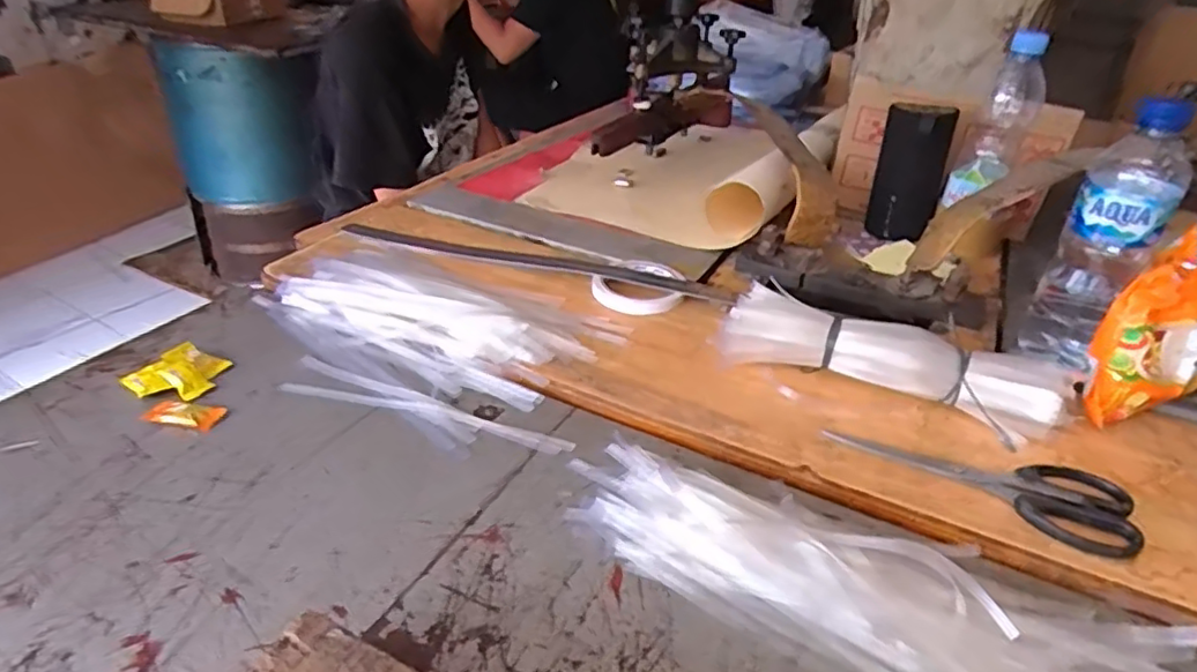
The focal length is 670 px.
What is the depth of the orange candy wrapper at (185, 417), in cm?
51.7
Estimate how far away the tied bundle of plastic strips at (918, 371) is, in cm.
55.6
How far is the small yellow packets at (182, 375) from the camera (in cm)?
55.7
